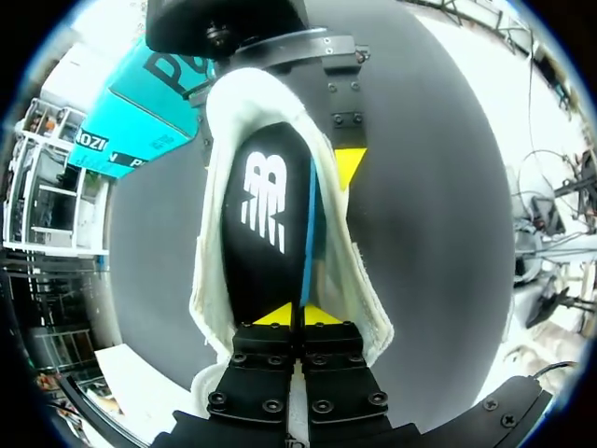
**Estimate depth: pixel (253, 303). Use a full sentence.**
Pixel (253, 303) has a depth from the camera of 12.0 cm.

**Estimate depth: pixel (367, 183). Use a full sentence.**
Along the camera's viewing axis, pixel (367, 183) is 16.9 cm out.

**How far back from pixel (260, 243) is pixel (455, 220) along the optical axis? Use a full sentence.**
Taking pixel (260, 243) as the reference, pixel (455, 220) is farther away by 2.3 cm.

